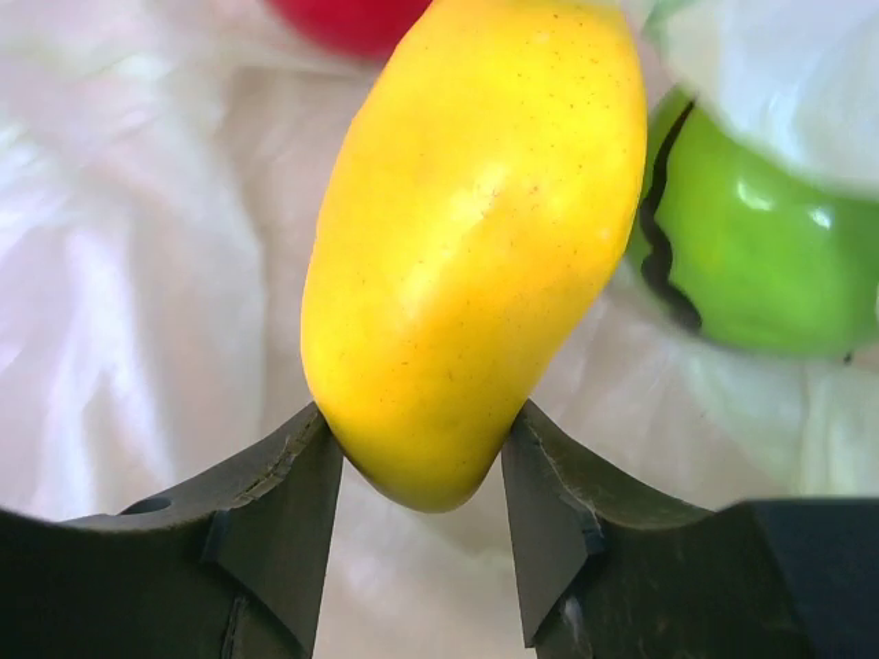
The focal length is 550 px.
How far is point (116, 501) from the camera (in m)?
0.239
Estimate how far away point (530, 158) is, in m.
0.094
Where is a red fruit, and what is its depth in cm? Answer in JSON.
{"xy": [361, 28], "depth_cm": 20.6}
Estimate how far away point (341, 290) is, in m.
0.108
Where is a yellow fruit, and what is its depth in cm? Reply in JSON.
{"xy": [474, 223], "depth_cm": 9.6}
